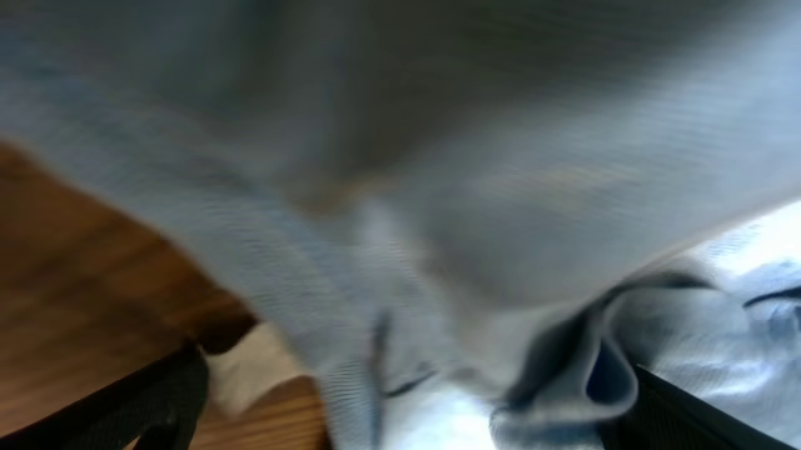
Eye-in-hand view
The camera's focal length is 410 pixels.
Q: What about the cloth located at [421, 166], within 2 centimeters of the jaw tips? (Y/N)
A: N
